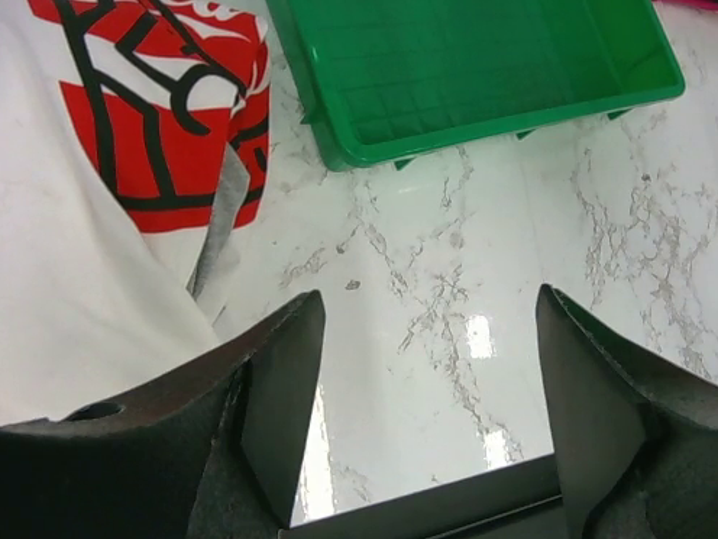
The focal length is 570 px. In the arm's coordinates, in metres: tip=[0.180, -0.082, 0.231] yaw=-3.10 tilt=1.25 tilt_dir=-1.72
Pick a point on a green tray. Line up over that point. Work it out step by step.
Green tray: pixel (423, 47)
Where the gripper would land: (246, 370)
Gap right in the picture ≈ 0.115 m
Gap up in the picture ≈ 0.261 m
Picture right, in the arm's axes = (cos(yaw), sin(yaw)) = (cos(-3.10), sin(-3.10)) = (-0.999, -0.042)
Picture up, in the arm's axes = (-sin(yaw), cos(yaw)) = (0.042, -0.999)
Move = gap right × picture right + gap up × picture up = 0.115 × (-0.999, -0.042) + 0.261 × (0.042, -0.999) = (-0.104, -0.266) m
Goal = tip + move = (0.180, -0.082) + (-0.104, -0.266) = (0.076, -0.348) m
Length of the move = √((-0.104)² + (-0.266)²) = 0.286 m
Lined up already (within 0.02 m)? 0.286 ≥ 0.02, so no
